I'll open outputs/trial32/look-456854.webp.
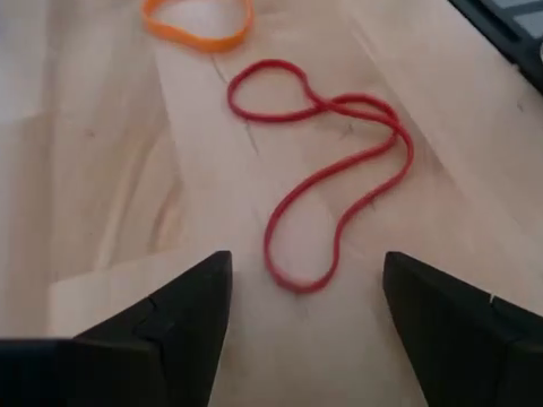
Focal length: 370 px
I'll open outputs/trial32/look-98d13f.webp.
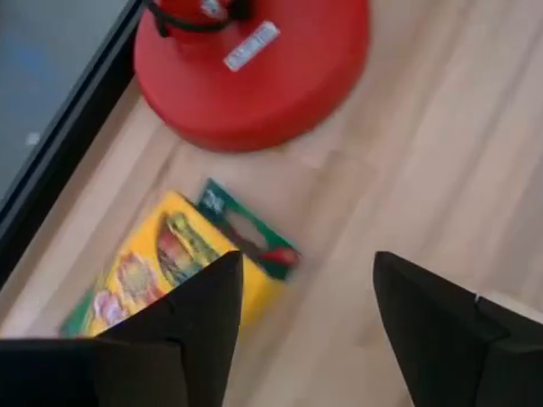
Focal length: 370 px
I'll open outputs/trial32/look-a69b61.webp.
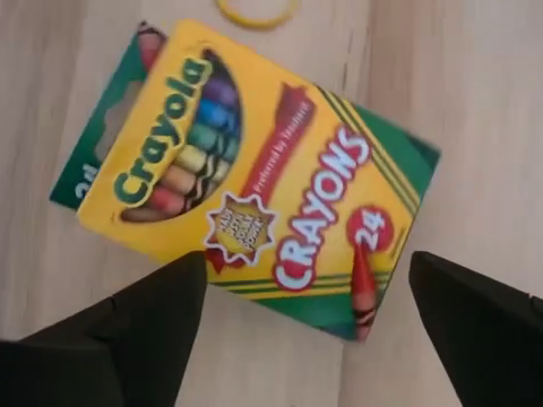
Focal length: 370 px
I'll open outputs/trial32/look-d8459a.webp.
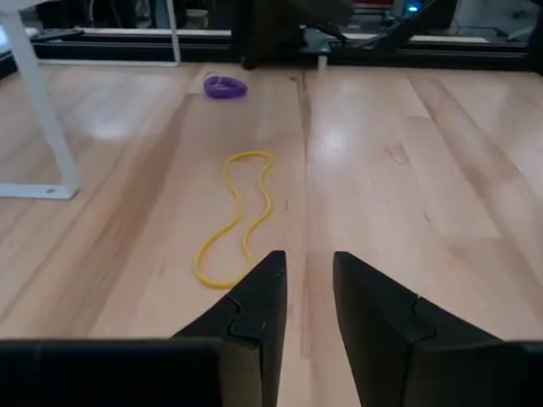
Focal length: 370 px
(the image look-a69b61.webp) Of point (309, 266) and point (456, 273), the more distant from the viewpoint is point (309, 266).
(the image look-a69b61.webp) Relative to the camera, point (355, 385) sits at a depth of 14 cm.
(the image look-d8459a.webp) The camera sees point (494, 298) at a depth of 21 cm.
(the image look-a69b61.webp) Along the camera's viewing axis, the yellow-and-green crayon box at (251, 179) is 11 cm out.
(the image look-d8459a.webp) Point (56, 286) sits 21 cm from the camera.
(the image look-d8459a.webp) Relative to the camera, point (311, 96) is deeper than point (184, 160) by 11 cm.
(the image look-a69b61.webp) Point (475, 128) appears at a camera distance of 16 cm.
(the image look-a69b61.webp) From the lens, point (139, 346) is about 7 cm away.
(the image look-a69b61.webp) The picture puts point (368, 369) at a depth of 14 cm.
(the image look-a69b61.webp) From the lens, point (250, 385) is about 14 cm away.
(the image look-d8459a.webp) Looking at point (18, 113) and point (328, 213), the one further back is point (18, 113).
